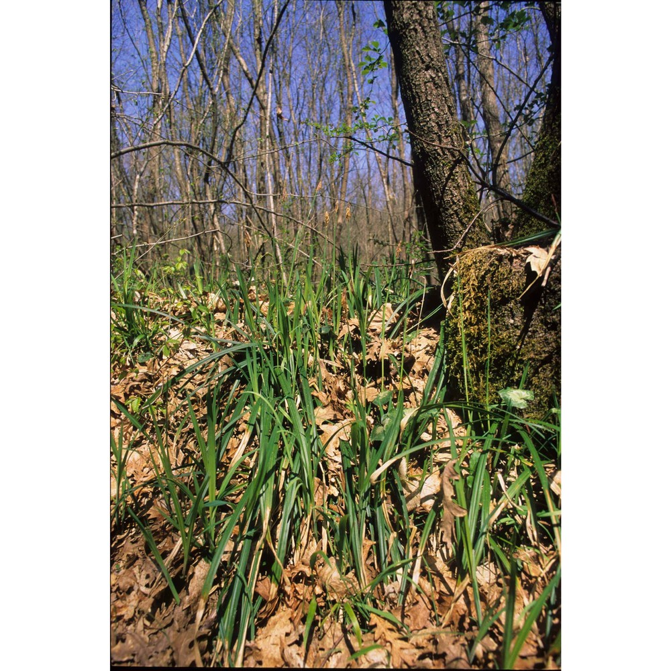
The estimate for the length of the dry fallen leaf near <449, 503> is 13.0 centimeters.
Looking through the camera, the dry fallen leaf near <449, 503> is about 66.9 centimeters away.
